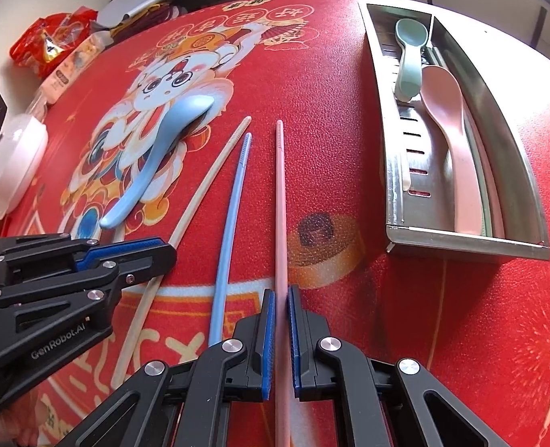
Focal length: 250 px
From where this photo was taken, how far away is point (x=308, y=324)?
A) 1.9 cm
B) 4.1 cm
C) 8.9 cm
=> C) 8.9 cm
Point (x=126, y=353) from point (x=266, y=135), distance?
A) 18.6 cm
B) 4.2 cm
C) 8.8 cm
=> A) 18.6 cm
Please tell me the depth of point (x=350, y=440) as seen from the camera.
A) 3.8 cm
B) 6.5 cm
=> A) 3.8 cm
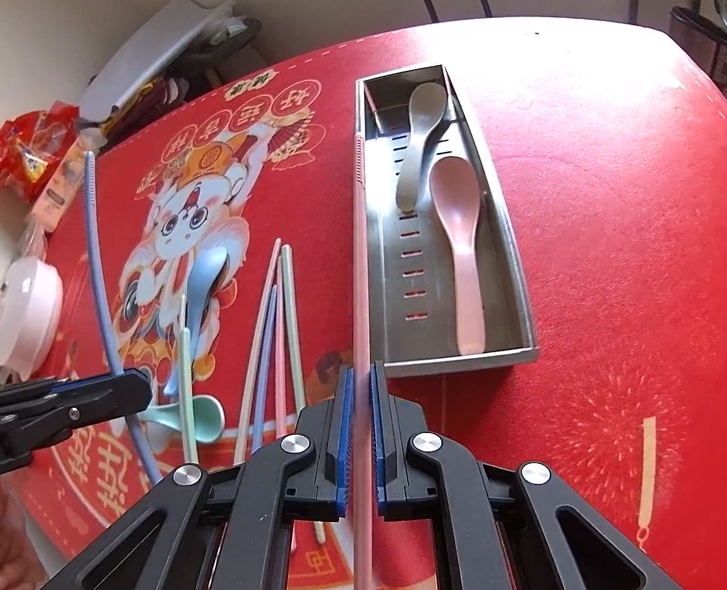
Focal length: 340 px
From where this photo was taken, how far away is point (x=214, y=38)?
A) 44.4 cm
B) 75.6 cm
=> B) 75.6 cm
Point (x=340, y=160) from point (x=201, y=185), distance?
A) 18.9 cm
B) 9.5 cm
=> A) 18.9 cm
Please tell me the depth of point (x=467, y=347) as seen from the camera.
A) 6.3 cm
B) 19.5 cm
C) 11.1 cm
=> B) 19.5 cm
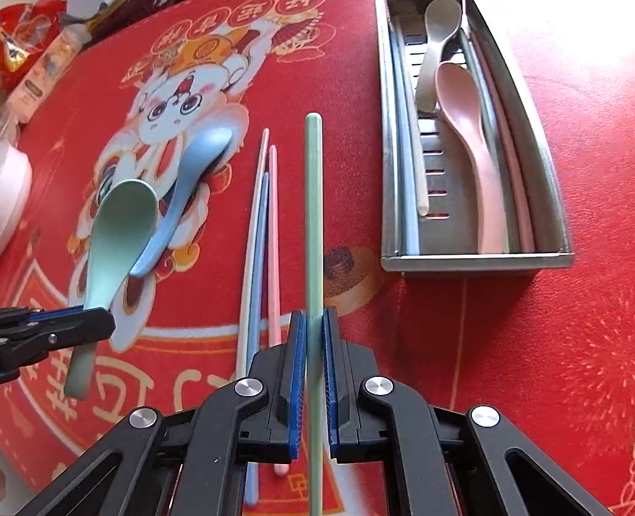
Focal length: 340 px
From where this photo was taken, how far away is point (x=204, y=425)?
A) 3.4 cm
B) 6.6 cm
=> B) 6.6 cm
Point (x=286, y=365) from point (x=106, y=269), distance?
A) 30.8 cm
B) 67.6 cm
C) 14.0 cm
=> C) 14.0 cm
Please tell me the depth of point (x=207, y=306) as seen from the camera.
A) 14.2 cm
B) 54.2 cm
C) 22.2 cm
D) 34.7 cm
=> C) 22.2 cm
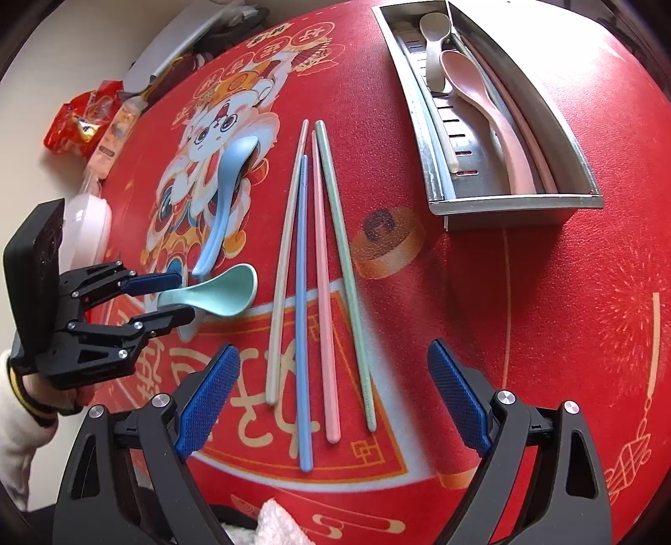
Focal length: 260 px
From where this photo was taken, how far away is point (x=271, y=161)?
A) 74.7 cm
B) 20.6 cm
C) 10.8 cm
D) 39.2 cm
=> B) 20.6 cm
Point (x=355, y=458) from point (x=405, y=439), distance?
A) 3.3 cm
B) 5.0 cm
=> A) 3.3 cm
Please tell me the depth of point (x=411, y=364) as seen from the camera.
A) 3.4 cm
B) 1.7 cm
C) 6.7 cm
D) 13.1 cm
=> D) 13.1 cm
